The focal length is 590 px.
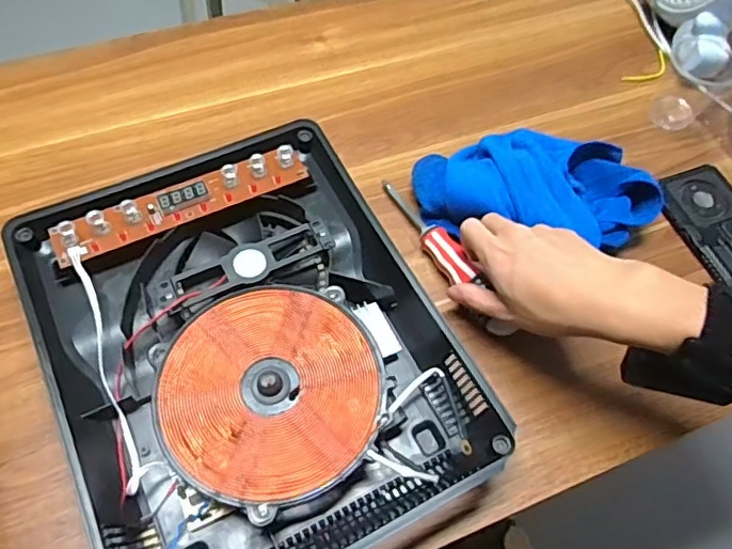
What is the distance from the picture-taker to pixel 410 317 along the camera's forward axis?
1.562 ft

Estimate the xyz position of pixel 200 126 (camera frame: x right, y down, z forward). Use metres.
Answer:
(-0.168, -0.150, 0.601)

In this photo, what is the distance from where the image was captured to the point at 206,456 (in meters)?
0.387

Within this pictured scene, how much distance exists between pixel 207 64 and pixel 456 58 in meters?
0.276

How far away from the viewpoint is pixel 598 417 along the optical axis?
474 mm

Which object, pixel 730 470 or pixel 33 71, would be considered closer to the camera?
pixel 33 71

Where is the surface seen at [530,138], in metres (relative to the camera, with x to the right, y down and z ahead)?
(0.156, -0.129, 0.562)

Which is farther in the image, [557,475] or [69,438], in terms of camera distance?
[557,475]

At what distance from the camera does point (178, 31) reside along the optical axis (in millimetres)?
668

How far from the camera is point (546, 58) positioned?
68.7 cm

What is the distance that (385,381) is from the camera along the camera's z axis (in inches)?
16.62

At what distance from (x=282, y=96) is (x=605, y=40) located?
0.393m

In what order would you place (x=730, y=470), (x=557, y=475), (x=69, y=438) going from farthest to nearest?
1. (x=730, y=470)
2. (x=557, y=475)
3. (x=69, y=438)

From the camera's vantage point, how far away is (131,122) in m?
0.599

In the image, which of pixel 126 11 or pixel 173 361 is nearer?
pixel 173 361

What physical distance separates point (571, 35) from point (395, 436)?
53.1cm

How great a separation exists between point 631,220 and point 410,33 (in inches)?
13.02

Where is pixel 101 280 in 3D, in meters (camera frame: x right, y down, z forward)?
(-0.213, 0.005, 0.478)

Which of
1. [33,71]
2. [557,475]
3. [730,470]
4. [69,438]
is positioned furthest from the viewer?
[730,470]

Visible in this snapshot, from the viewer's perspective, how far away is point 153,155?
58.1cm

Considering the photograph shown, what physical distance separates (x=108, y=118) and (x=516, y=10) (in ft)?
1.608

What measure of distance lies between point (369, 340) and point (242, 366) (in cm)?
9.3

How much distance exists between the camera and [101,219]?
46.5cm
